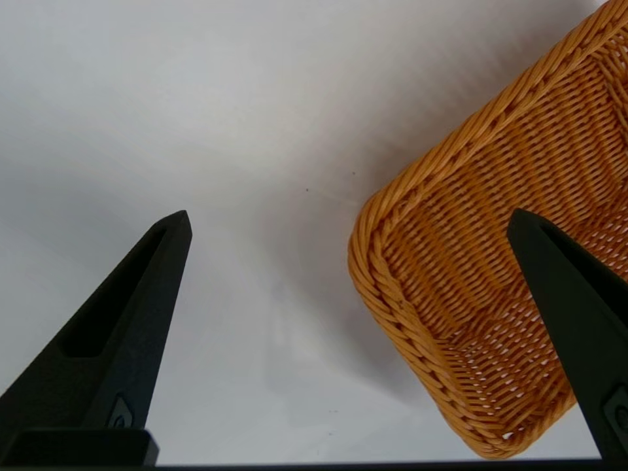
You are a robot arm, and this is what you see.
Tell me how far into the scene point <532, 150> sits, measured from the camera. Give it in centimetres.

30.6 centimeters.

Find the distance between point <246, 315> and the camera. Give it in centimetres.

27.6 centimeters.

How far is point <345, 248> from where the picture was taken? Give it in centimetres.

28.9 centimeters.

Depth-wise, point <188, 92> or point <487, 350>: which comes first?

Point <188, 92>.

Estimate depth: point <235, 153>. Give it in centimetres.

25.3 centimeters.

Point <246, 315> is how far from point <188, 92>? Give it in centimetres.

14.0 centimeters.

Distance from point <95, 163> to point <532, 150>? Give it in centimetres.

29.0 centimeters.

